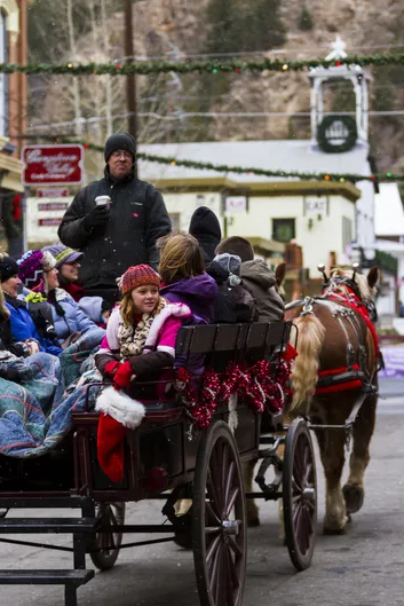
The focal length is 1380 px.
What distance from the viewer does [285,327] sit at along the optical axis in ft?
28.6

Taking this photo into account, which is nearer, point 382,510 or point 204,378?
point 204,378

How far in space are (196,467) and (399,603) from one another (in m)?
1.65

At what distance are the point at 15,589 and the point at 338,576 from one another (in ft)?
6.43

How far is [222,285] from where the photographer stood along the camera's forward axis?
304 inches

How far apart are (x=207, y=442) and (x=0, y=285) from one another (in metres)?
1.46

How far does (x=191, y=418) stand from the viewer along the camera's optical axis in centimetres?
662

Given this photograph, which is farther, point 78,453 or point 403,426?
point 403,426

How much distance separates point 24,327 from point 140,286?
4.03 feet

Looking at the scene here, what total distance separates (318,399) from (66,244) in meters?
2.51

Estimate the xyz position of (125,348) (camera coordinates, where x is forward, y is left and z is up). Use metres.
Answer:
(6.47, 0.36, -0.21)

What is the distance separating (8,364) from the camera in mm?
6726

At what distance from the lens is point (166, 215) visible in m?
9.04

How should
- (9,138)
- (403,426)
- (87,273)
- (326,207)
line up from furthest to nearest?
(326,207) → (9,138) → (403,426) → (87,273)

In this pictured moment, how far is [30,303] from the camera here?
26.0 ft

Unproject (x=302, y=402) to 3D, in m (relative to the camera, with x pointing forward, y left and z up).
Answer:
(9.98, -0.73, -0.72)

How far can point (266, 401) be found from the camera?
8.63 metres

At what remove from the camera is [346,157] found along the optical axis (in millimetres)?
73170

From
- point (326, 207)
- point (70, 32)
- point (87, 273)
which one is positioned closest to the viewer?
point (87, 273)

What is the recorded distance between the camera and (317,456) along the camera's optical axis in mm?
15582

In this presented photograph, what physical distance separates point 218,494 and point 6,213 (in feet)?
69.8

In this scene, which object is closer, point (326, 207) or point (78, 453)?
point (78, 453)

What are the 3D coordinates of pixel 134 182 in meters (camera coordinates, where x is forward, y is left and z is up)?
(9.04, 0.44, 0.79)
